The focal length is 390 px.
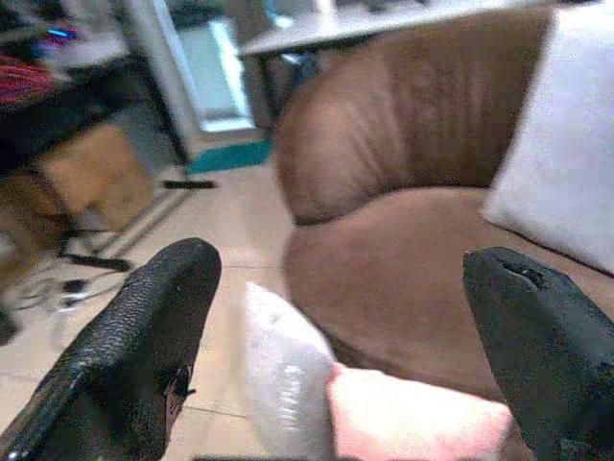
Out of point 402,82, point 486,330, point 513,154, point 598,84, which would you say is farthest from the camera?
point 402,82

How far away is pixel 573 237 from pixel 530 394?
0.695 meters

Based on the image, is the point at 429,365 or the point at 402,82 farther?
the point at 402,82

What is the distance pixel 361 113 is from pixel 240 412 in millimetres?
809

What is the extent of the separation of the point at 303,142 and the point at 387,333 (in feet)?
1.498

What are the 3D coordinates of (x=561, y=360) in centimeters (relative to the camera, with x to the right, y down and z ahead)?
(4.2, 2.2, 6.5)

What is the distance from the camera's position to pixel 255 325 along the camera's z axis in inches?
29.10

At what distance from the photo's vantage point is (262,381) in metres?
0.718

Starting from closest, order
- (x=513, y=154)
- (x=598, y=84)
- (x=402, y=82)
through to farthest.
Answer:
(x=598, y=84)
(x=513, y=154)
(x=402, y=82)

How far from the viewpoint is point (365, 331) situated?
67.0 cm

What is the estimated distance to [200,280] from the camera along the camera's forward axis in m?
0.087

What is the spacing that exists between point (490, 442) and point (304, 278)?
0.425 m

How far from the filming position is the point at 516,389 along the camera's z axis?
3.13 inches

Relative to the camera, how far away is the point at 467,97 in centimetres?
87.7

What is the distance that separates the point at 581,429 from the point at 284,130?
883 millimetres

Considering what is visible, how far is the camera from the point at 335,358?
2.282 feet

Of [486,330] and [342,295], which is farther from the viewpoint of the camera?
[342,295]

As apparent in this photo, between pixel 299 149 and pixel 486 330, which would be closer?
pixel 486 330

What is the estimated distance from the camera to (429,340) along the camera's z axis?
0.618 meters

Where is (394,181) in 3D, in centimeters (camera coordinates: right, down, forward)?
(21.2, -12.3, 99.3)

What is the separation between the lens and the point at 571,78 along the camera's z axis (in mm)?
625

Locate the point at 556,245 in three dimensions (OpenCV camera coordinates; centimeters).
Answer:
(42.6, 2.6, 67.4)

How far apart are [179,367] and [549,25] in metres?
1.008
